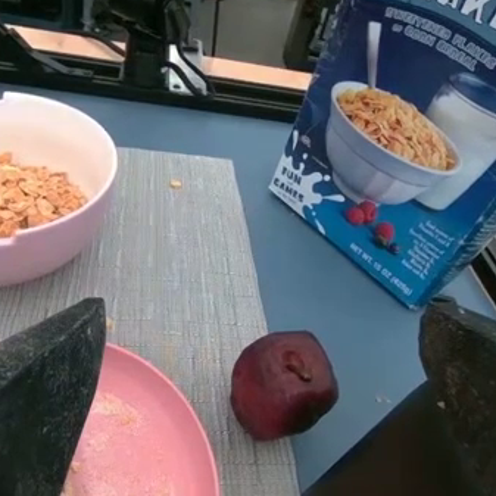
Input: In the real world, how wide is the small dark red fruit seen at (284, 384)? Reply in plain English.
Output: Close to 6.8 centimeters.
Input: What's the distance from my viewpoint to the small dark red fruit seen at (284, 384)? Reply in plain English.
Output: Approximately 27.2 centimeters.
